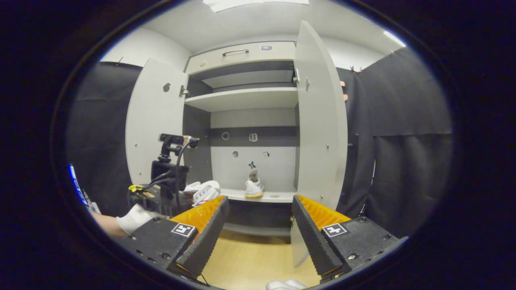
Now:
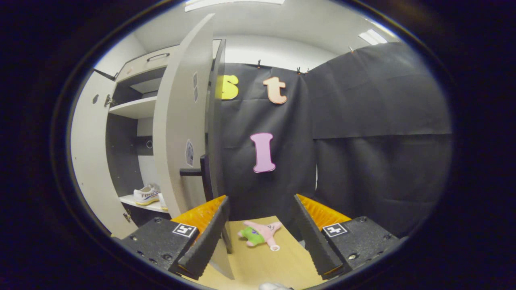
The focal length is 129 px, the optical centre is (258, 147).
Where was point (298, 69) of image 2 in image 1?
[352, 68]
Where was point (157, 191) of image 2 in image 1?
[238, 180]
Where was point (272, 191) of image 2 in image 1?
hidden
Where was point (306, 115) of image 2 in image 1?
[366, 113]
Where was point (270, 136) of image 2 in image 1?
hidden
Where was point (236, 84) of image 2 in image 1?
hidden
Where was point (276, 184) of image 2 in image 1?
hidden
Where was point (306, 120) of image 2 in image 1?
[367, 118]
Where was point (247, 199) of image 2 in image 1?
hidden
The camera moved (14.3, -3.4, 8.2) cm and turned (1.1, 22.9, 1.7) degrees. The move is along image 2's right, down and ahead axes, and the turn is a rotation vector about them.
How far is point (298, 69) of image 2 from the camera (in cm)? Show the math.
In image 1: (352, 68)
Lens distortion: too large to triangulate
Depth ≈ 99.3 cm
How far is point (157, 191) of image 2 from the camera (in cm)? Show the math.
In image 1: (238, 180)
Lens distortion: too large to triangulate
Depth ≈ 41.1 cm
